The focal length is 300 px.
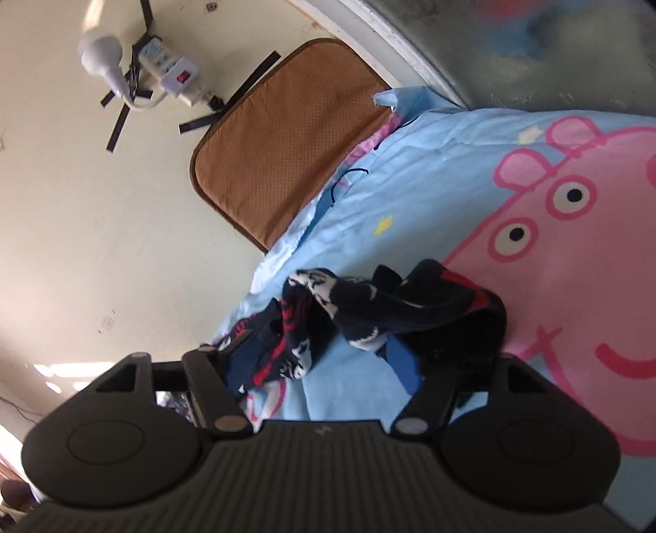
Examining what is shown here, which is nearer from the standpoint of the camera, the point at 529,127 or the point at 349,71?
the point at 529,127

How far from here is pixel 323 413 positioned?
186mm

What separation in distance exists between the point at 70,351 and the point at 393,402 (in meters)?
0.794

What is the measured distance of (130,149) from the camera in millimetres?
456

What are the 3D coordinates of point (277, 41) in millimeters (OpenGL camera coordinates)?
(-74, 395, -436)

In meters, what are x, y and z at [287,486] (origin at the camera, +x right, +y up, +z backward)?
(-0.005, -0.037, -0.040)

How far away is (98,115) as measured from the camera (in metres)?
0.420

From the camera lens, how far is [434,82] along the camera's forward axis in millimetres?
424

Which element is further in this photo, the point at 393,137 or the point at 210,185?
the point at 210,185

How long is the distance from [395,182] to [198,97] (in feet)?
1.214

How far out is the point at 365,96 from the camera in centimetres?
47.3

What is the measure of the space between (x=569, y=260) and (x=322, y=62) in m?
0.494

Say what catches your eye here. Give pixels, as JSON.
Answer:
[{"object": "bunched sleeve", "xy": [390, 308]}]

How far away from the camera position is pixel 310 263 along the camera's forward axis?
384mm

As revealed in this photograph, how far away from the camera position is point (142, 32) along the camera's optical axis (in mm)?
379

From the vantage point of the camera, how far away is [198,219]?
0.521m

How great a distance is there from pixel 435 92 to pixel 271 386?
1.627ft

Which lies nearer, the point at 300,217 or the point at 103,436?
the point at 103,436
